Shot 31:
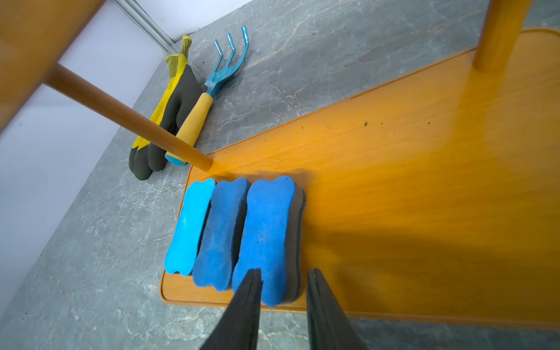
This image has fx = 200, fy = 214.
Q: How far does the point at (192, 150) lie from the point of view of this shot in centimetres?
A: ~19.6 cm.
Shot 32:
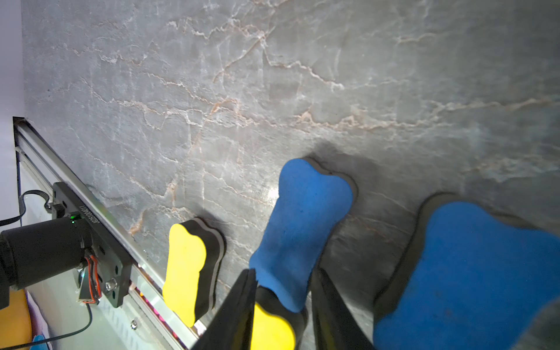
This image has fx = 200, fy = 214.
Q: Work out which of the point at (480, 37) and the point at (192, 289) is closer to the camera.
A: The point at (480, 37).
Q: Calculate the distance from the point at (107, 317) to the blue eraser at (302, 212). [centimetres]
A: ~33.8 cm.
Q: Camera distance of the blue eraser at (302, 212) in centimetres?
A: ~9.0 cm.
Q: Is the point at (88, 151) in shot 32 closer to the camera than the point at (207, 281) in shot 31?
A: Nope.
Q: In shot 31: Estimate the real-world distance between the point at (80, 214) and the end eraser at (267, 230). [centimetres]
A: ~47.7 cm.
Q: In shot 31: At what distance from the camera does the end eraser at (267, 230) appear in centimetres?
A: ~11.6 cm.
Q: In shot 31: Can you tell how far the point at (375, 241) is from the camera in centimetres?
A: ~10.9 cm.
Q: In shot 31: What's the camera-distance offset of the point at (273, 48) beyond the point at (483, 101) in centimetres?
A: ~15.7 cm.
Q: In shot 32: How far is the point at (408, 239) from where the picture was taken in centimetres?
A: ~9.3 cm.
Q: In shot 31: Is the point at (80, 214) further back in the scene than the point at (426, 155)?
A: Yep.
